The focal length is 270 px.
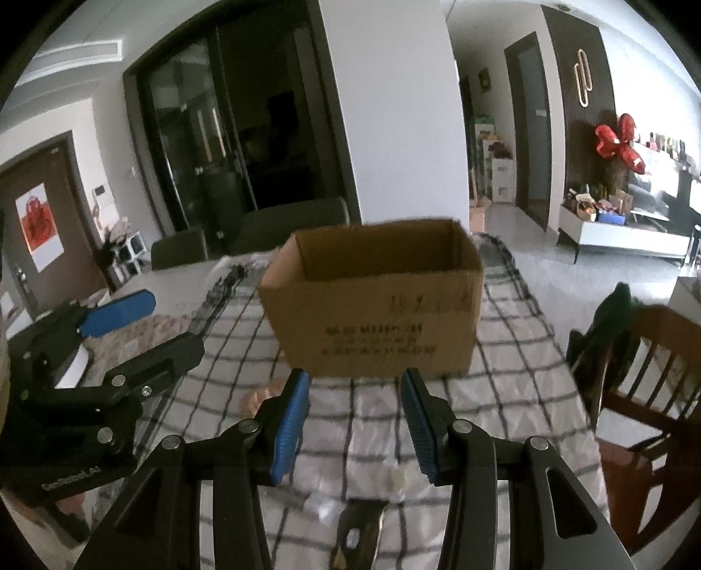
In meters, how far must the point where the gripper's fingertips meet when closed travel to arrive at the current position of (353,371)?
0.206

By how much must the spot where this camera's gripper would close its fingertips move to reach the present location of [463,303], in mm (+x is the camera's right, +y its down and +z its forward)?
(102, -35, 114)

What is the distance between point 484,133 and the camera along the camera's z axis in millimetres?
2947

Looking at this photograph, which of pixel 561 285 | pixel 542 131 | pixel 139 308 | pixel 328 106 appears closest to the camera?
pixel 139 308

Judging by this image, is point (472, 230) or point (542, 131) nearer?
point (472, 230)

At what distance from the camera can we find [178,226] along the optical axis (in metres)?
1.727

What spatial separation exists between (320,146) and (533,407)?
1.550m

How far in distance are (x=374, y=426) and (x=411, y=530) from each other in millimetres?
127

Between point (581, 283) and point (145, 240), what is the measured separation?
135.33 inches

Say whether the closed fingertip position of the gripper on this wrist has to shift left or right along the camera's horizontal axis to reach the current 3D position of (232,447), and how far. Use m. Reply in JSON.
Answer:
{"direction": "left", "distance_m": 0.037}

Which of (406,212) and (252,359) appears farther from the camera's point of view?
(406,212)

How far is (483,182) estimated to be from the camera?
9.980 ft

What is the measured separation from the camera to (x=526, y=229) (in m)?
2.255

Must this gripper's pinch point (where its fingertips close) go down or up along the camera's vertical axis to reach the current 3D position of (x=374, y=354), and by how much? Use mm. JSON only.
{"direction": "down", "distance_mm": 22}

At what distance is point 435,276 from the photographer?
23.1cm

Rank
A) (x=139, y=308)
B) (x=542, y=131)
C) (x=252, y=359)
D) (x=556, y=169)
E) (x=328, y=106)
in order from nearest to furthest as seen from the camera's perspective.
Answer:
1. (x=139, y=308)
2. (x=252, y=359)
3. (x=328, y=106)
4. (x=556, y=169)
5. (x=542, y=131)

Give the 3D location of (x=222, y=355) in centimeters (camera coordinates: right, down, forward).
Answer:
(-22.7, 9.2, 41.7)

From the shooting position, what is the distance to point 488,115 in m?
2.885

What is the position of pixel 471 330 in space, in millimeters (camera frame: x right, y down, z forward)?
(121, 29, 262)

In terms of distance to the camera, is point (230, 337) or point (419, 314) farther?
point (230, 337)

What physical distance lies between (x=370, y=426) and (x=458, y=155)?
1.323 meters

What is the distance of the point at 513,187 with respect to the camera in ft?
9.120

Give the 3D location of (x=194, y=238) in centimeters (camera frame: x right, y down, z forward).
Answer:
(-57.8, -22.8, 83.2)

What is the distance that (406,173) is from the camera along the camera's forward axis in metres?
1.244

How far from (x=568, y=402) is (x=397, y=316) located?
0.240 m

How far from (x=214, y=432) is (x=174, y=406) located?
0.107 m

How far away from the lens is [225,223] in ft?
5.583
